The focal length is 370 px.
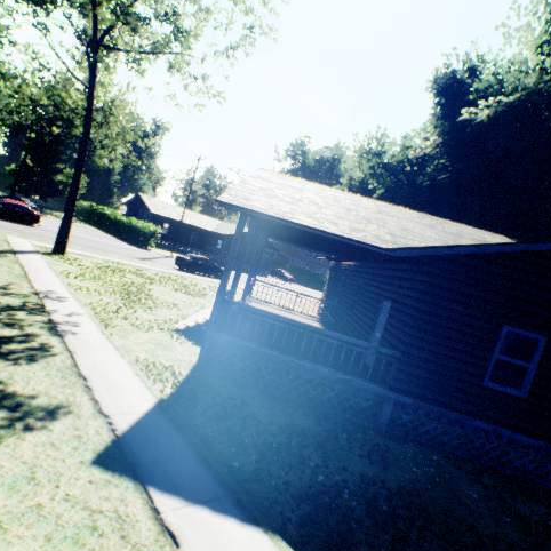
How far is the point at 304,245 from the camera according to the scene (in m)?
18.4

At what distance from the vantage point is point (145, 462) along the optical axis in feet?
17.3

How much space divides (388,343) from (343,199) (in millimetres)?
5211

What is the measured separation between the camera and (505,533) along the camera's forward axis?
22.9 ft

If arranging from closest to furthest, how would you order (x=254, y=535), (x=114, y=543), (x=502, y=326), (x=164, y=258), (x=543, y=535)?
(x=114, y=543) < (x=254, y=535) < (x=543, y=535) < (x=502, y=326) < (x=164, y=258)

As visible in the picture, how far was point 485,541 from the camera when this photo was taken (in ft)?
21.3

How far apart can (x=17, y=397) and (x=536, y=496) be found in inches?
436

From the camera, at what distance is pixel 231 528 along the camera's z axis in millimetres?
4628

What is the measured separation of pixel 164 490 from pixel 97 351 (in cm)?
476

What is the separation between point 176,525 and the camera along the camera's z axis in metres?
4.37

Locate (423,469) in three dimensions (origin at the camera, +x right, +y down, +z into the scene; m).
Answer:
(3.21, 4.25, 8.41)

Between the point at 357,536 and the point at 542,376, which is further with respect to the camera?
the point at 542,376

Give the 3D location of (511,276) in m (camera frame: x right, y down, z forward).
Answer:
(5.76, 0.00, 9.52)

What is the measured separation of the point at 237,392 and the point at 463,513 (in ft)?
16.6

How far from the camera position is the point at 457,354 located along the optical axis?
9.63 meters

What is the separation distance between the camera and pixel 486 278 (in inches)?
375

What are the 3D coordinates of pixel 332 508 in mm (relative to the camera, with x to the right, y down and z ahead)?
(858, 3617, 5859)

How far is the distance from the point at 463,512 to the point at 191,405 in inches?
217

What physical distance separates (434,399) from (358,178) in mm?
25060

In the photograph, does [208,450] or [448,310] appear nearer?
[208,450]

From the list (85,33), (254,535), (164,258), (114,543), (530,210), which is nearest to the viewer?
(114,543)

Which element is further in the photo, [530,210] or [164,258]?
[164,258]

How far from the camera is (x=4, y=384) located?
5.91 m
